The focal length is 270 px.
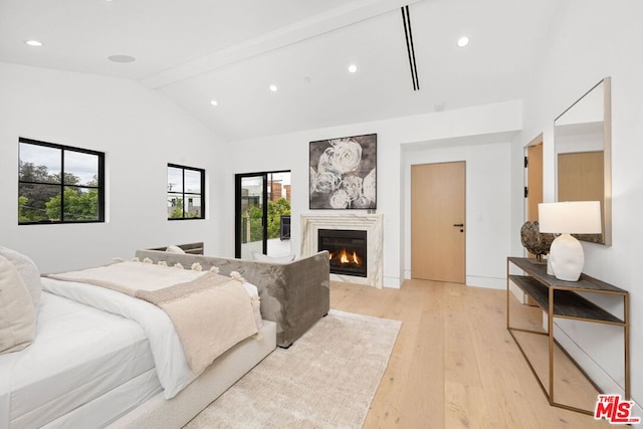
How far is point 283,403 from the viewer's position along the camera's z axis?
5.45 feet

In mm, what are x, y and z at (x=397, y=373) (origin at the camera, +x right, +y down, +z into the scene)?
(553, 1157, 1999)

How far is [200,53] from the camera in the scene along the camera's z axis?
3334mm

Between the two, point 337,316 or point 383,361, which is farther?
point 337,316

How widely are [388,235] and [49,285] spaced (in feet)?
12.3

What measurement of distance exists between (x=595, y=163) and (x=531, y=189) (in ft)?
5.01

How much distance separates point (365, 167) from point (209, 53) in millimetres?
2599

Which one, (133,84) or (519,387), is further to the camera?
(133,84)

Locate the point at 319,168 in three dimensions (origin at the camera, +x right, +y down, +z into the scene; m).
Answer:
(-0.03, -0.79, 4.68)

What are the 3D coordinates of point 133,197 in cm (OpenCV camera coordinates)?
(-278, -25, 405)

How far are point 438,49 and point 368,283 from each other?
10.6 feet

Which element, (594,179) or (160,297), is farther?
(594,179)

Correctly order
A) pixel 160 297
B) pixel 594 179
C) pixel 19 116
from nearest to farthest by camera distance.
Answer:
pixel 160 297 < pixel 594 179 < pixel 19 116

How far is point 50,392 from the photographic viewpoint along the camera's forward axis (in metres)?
1.05

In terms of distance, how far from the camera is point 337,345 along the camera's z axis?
236 cm

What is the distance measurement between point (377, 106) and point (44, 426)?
13.9ft

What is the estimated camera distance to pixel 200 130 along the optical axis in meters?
5.12

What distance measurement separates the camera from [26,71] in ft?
10.1

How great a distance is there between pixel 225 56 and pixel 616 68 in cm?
361

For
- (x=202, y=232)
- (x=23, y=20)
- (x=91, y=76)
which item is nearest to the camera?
(x=23, y=20)

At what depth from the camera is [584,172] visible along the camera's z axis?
6.73 ft

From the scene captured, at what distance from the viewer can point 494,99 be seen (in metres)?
3.56

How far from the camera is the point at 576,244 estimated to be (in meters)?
1.86
